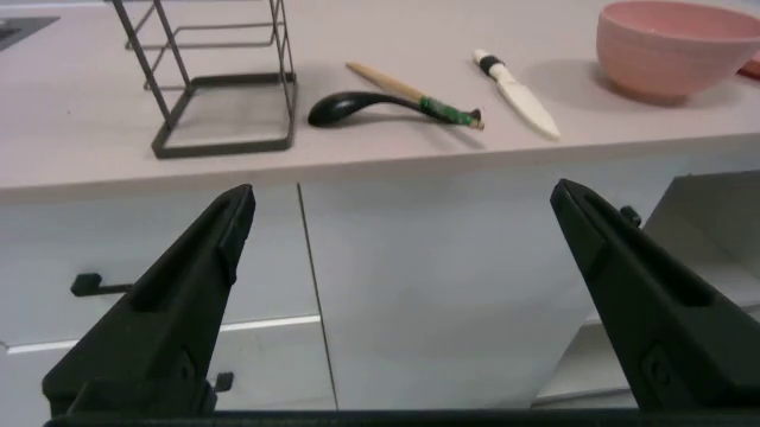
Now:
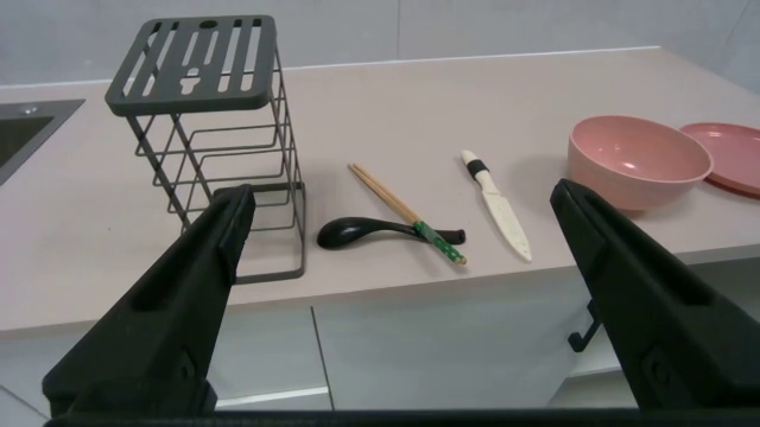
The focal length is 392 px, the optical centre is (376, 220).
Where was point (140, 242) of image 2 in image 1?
[104, 123]
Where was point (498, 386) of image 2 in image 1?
[510, 325]
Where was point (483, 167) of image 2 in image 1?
[498, 61]
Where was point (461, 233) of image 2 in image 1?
[476, 112]
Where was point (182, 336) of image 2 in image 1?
on the gripper
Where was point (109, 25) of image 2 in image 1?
out of view
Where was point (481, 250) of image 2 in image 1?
[499, 129]
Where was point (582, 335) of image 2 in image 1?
hidden
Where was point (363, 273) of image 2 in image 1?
[361, 147]
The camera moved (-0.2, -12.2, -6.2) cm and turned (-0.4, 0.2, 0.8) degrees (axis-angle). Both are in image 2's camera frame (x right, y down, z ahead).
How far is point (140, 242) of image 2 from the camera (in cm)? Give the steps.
In image 1: (104, 123)
Lens distortion: small
Without the rotation = (104, 123) rotated by (0.4, -0.2, -0.8) degrees = (100, 124)
Disparity in y = 124 − 242 = -118 px
Pixels from centre = 124 − 220 = -96 px
Depth = (focal length × move down − pixels from centre × move ahead) / disparity = (392 × (-12.2) − (-96) × (-6.2)) / (-118) = (-4782.4 − 595.2) / (-118) = -5377.6 / (-118) = 45.6 cm
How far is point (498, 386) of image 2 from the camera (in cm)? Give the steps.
In image 1: (510, 325)
Lens distortion: small
Without the rotation = (510, 325) rotated by (0.4, -0.2, -0.8) degrees = (510, 320)
Disparity in y = 320 − 386 = -66 px
Pixels from centre = 320 − 220 = 100 px
Depth = (focal length × move down − pixels from centre × move ahead) / disparity = (392 × (-12.2) − 100 × (-6.2)) / (-66) = (-4782.4 − (-620)) / (-66) = -4162.4 / (-66) = 63.1 cm
